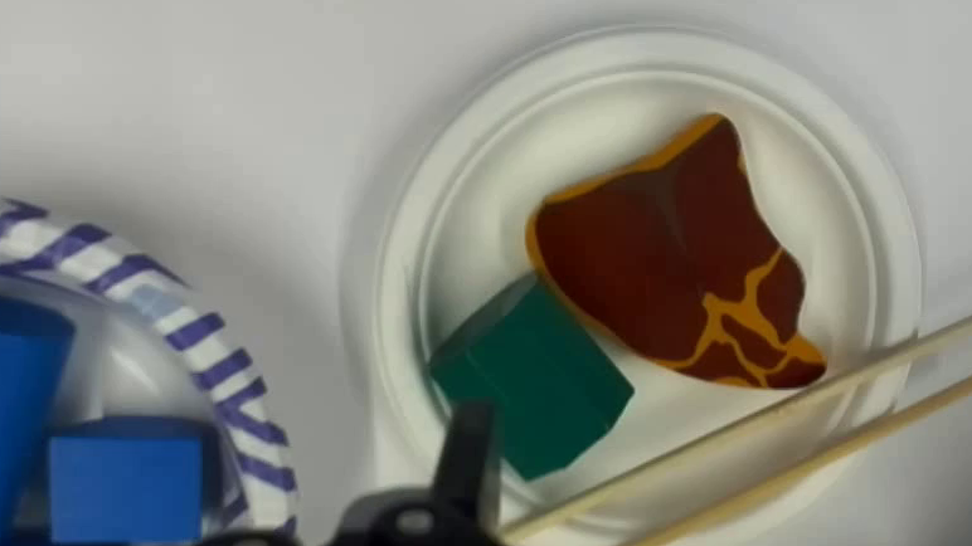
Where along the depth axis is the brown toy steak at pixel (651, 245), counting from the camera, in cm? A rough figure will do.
25cm

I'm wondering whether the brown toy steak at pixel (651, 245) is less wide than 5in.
yes

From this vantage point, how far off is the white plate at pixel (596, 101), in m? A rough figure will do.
0.26m

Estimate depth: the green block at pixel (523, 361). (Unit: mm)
246mm

